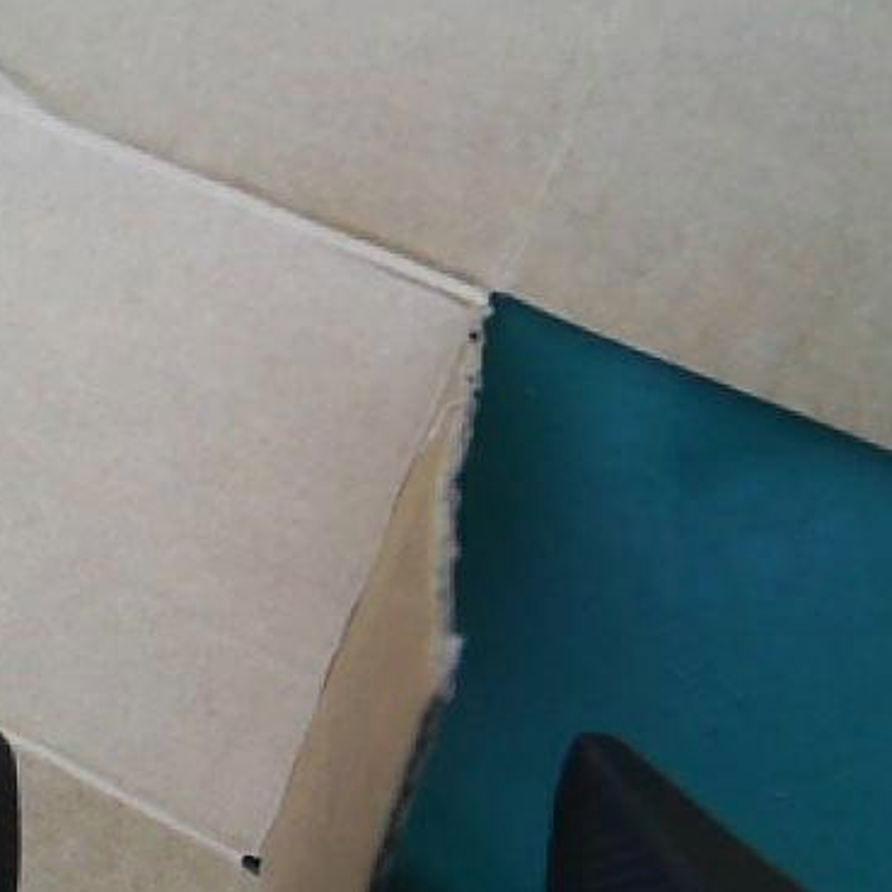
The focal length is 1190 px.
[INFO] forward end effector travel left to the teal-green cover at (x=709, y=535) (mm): 48
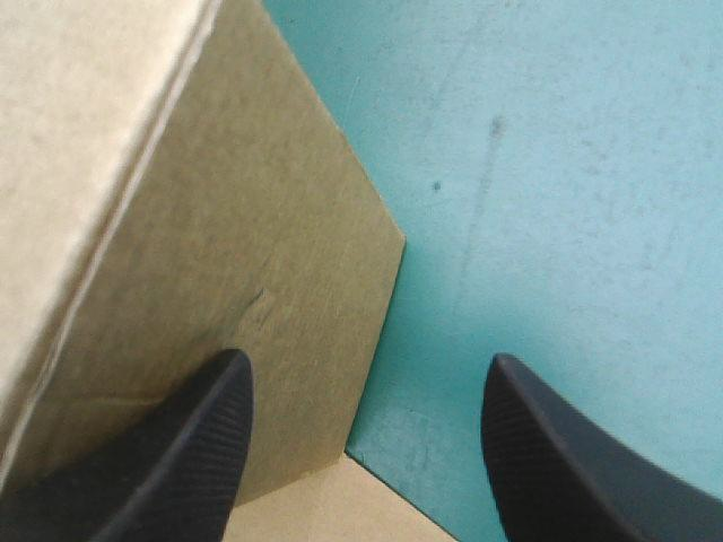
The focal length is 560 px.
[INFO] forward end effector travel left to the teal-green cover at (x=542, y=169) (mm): 142
